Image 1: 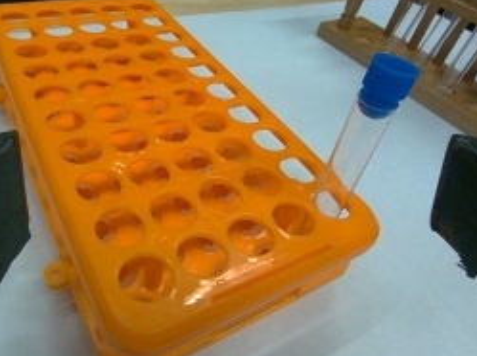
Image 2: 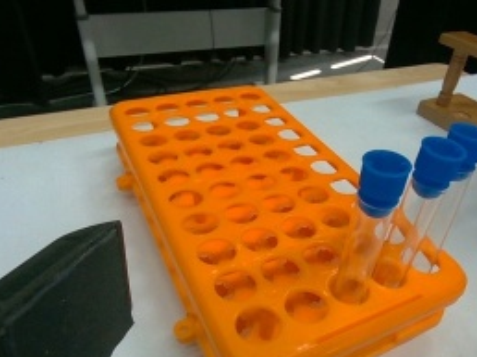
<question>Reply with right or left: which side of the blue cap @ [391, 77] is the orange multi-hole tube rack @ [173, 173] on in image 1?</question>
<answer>left</answer>
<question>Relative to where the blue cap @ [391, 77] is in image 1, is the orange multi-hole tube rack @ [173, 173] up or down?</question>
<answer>down</answer>
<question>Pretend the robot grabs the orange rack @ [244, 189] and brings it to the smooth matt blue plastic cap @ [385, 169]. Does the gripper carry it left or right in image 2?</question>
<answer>right</answer>
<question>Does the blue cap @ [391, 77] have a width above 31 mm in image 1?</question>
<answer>no</answer>
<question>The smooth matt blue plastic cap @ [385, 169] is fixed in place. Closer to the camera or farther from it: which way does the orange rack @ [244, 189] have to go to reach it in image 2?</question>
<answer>closer</answer>
